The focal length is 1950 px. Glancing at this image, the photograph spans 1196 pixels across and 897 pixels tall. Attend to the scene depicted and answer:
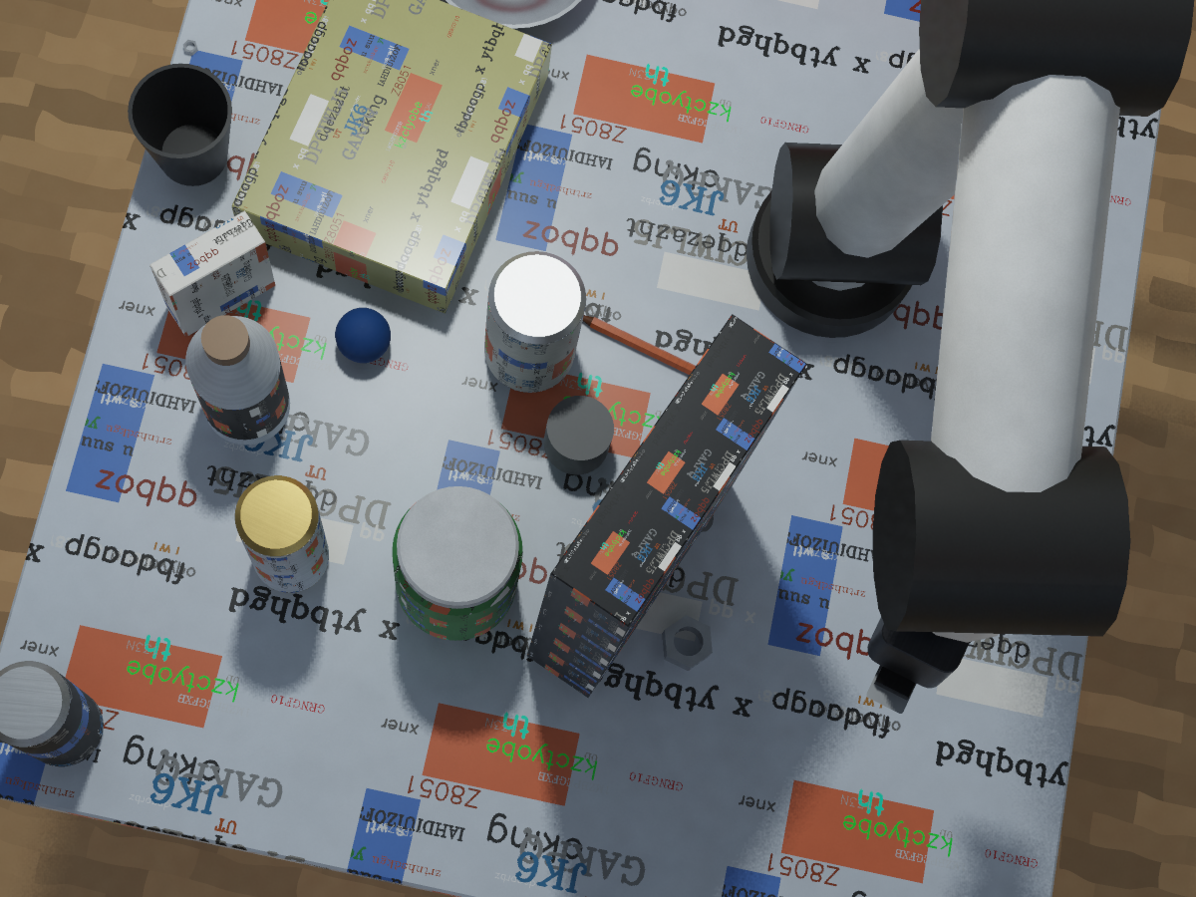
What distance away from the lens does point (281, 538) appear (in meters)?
1.236

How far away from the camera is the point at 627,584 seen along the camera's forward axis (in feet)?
3.541

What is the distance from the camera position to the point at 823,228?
132.3 centimetres

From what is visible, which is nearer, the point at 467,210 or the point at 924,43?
the point at 924,43

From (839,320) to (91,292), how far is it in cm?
115.6

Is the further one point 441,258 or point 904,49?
point 904,49

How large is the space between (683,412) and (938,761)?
0.403 metres

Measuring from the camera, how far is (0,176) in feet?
7.543

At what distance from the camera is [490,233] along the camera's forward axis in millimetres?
1443

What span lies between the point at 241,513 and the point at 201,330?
13.5 centimetres

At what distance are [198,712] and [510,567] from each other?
0.256 m

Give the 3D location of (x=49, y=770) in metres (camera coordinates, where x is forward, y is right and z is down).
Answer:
(1.319, -0.372, 0.218)

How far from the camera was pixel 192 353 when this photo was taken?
4.201 feet

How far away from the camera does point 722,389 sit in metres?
1.113

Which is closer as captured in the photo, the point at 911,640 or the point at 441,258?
the point at 911,640

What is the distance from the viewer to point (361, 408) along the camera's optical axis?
1.401 metres

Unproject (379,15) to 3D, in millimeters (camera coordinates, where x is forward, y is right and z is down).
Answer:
(1422, -160, -316)
